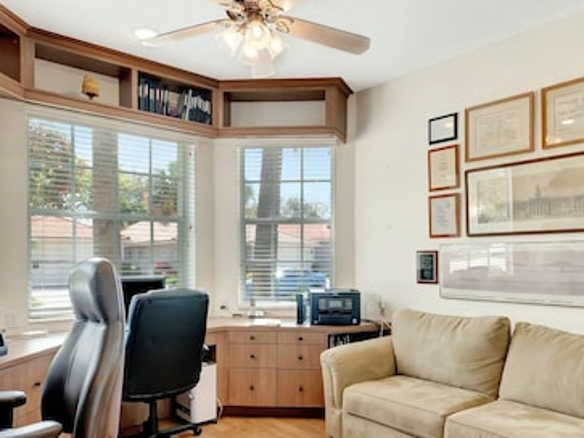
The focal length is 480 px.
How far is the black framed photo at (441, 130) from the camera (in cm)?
353.7
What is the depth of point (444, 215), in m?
3.531
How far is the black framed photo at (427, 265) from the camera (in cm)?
364.4
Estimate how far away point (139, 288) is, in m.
3.516
